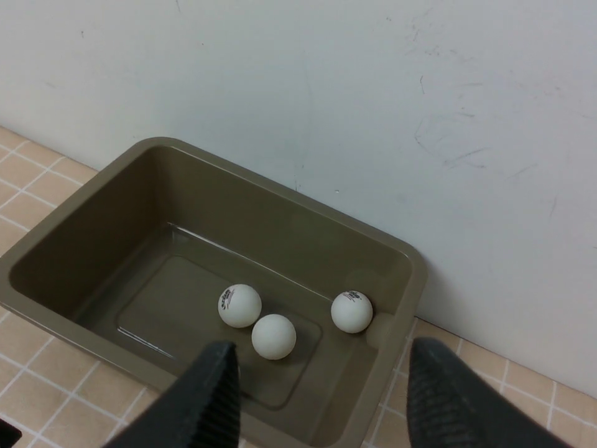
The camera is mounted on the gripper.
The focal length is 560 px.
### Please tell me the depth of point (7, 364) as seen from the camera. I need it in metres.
about 0.474 m

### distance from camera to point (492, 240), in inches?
about 19.0 in

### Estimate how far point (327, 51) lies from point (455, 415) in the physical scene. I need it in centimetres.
about 38.6 cm

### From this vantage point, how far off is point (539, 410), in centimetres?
about 52.7 cm

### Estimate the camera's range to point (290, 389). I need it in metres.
about 0.497 m

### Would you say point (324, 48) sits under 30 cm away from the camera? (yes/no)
no

